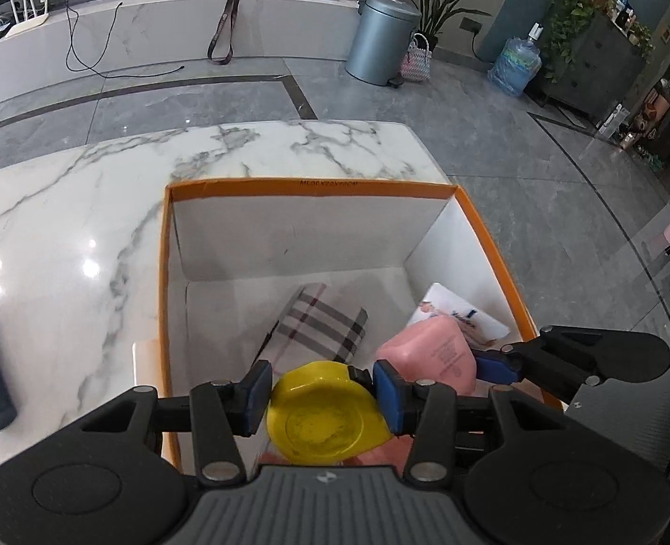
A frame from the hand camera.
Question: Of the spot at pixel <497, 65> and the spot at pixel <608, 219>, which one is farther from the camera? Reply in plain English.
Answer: Given the spot at pixel <608, 219> and the spot at pixel <497, 65>, the farther one from the lens is the spot at pixel <497, 65>.

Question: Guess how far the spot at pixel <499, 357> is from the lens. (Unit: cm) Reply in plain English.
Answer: The camera sees the spot at pixel <499, 357> at a depth of 17.3 cm.

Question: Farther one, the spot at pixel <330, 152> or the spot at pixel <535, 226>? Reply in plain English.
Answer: Comparing the spot at pixel <535, 226> and the spot at pixel <330, 152>, the more distant object is the spot at pixel <535, 226>.

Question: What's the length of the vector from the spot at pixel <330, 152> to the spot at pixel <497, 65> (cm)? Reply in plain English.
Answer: The direct distance between the spot at pixel <330, 152> and the spot at pixel <497, 65> works out to 220.4 cm.

